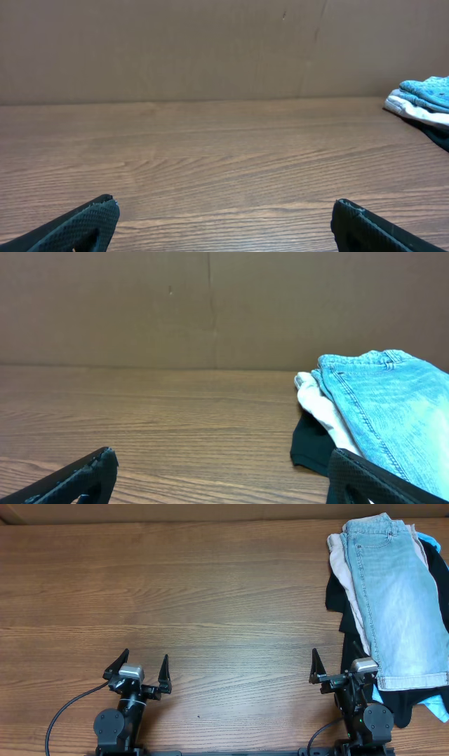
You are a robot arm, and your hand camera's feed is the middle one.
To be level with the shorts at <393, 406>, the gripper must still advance 0.204 meters.
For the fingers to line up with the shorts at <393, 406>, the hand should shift 0.241 meters right.
